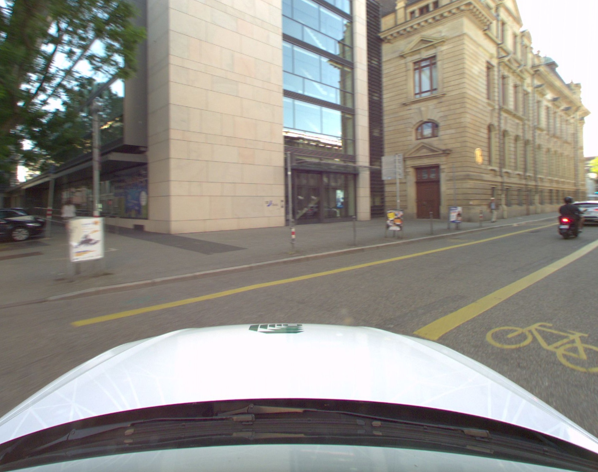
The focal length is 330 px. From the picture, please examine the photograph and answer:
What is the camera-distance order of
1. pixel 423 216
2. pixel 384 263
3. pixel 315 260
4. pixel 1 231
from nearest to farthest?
pixel 384 263, pixel 315 260, pixel 1 231, pixel 423 216

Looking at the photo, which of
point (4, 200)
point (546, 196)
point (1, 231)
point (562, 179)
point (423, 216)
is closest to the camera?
point (1, 231)

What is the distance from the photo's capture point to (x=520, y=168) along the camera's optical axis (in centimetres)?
3242

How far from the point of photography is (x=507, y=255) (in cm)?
976

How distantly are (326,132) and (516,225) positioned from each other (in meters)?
13.0

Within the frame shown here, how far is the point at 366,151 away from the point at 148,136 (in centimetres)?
1514

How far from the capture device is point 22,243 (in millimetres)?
12226

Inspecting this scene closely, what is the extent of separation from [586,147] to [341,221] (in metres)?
52.8

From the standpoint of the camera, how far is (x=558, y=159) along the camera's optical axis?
140ft

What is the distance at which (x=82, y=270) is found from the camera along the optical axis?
701cm

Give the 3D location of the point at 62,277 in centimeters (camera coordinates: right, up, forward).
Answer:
(-496, -87, 654)

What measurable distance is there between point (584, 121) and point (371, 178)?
152 ft

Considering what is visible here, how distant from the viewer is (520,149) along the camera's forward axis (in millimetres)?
32212

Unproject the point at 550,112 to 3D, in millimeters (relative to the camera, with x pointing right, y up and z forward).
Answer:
(29412, 14470, 39842)

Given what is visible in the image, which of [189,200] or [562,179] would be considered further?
[562,179]

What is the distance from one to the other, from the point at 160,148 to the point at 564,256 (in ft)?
49.8

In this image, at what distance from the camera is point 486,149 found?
2545 centimetres

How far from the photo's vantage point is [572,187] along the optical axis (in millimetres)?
46958

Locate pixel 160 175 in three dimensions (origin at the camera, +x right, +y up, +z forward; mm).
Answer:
(-6567, 2790, 14567)

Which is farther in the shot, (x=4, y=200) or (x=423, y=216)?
(x=4, y=200)

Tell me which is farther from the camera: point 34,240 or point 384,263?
point 34,240

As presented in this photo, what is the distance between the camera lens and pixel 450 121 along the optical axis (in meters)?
23.6

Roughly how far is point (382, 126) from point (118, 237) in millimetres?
21720
